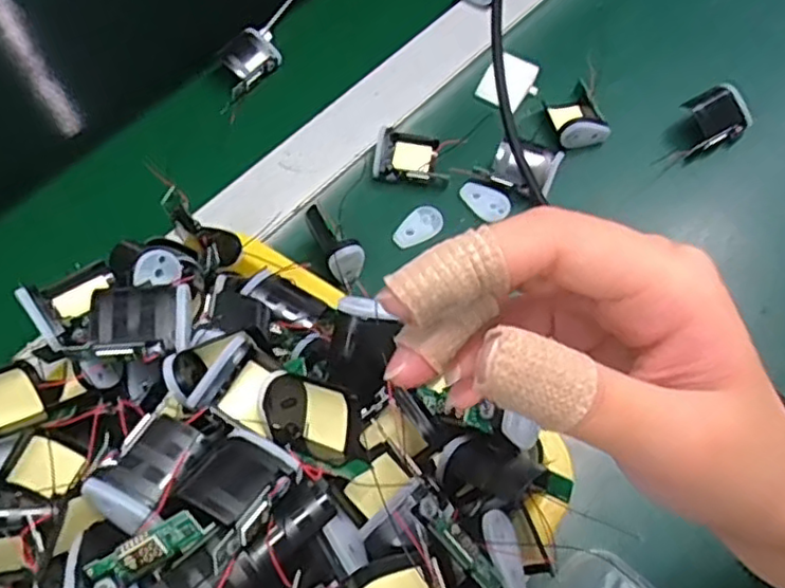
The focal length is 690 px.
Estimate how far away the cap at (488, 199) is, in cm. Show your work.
Edge pixels: (459, 190), (508, 214)
Actual size ≈ 3.7 cm
Size in the image = √((508 - 459)² + (214 - 190)²) = 55 px
Distance = focal length · actual size / size in the image = 690 · 3.7 / 55 = 46.4 cm
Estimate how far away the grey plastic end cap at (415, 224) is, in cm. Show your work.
Edge pixels: (399, 248), (438, 209)
Actual size ≈ 3.6 cm
Size in the image = √((438 - 399)² + (248 - 209)²) = 55 px
Distance = focal length · actual size / size in the image = 690 · 3.6 / 55 = 45.2 cm
